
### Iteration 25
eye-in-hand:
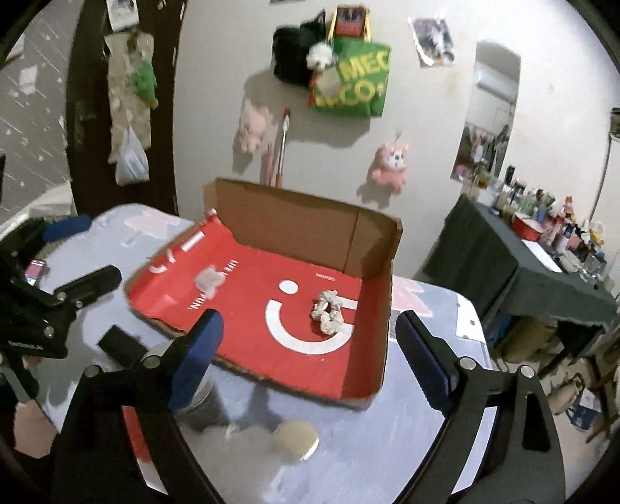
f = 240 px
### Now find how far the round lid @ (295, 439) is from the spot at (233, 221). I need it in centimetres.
41.1 cm.


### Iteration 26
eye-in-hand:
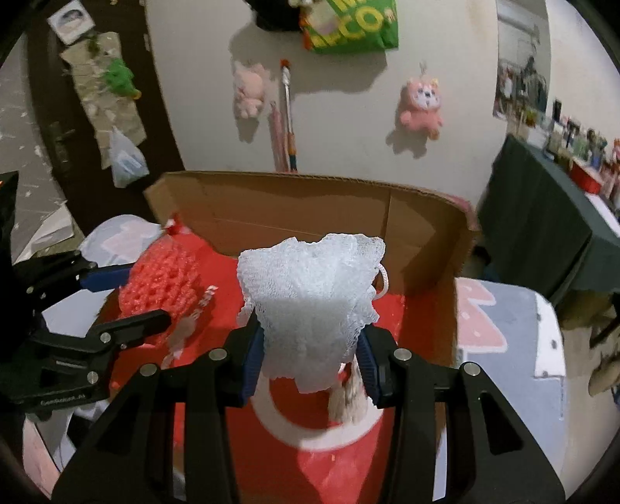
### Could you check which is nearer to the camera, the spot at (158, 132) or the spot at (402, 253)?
The spot at (402, 253).


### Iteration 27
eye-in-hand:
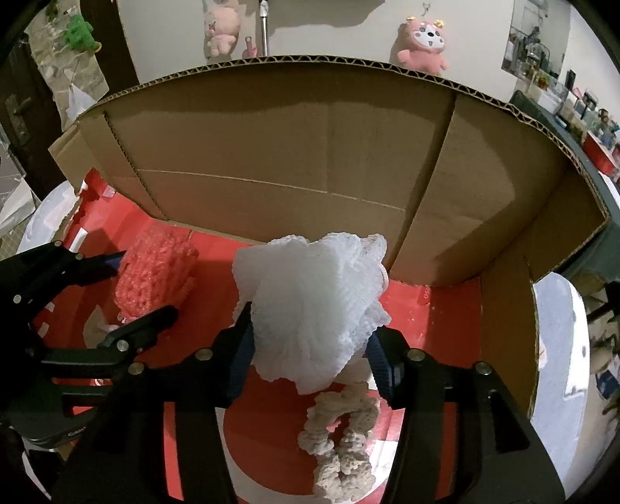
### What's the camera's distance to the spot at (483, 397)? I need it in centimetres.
4.8 cm.

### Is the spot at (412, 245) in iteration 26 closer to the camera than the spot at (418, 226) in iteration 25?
Yes.

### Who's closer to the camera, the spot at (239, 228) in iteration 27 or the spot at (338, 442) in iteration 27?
The spot at (338, 442) in iteration 27.

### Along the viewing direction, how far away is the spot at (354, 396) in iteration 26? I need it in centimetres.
16.7 cm.

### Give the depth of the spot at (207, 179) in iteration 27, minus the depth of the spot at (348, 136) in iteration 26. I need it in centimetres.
-86.0 cm.

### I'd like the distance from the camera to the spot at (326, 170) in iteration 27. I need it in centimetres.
11.3 cm.

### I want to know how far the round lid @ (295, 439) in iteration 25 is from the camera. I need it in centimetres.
15.0 cm.

